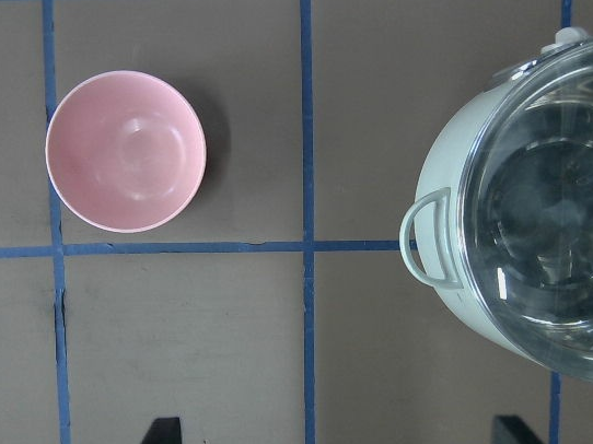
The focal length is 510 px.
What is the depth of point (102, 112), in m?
0.449
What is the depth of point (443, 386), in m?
0.494
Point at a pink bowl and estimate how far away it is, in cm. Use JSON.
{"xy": [124, 141], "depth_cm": 46.8}
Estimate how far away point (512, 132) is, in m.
0.417
